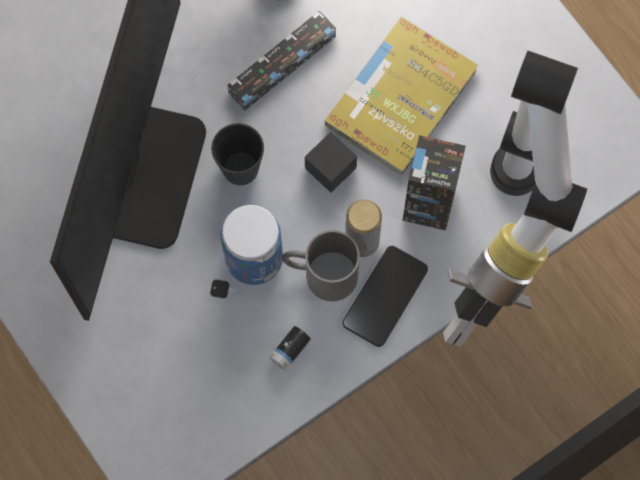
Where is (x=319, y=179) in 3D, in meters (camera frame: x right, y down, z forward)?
(-0.001, -0.093, 2.605)

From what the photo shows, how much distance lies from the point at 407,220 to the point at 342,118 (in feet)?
0.624

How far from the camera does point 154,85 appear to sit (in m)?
2.554

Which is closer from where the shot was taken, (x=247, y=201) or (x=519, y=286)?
(x=519, y=286)

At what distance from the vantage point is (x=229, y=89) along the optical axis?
263.5 cm

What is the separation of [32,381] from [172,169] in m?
0.971

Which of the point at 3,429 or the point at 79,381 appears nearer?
the point at 79,381

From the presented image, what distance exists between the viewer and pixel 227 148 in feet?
8.531

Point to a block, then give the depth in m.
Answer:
[330,162], 2.568 m

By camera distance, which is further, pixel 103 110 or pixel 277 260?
pixel 277 260

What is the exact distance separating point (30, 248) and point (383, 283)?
54.5 cm

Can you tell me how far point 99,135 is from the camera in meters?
2.250

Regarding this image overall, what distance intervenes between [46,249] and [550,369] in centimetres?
124.8

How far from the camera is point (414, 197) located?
247.7cm

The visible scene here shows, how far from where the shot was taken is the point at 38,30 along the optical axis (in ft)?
8.831

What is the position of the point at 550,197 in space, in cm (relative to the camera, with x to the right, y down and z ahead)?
(29.3, -5.4, 214.4)

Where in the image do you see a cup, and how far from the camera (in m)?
(238, 152), 2.628 m

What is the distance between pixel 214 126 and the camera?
2.646 meters

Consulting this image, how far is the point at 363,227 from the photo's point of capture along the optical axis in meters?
2.459
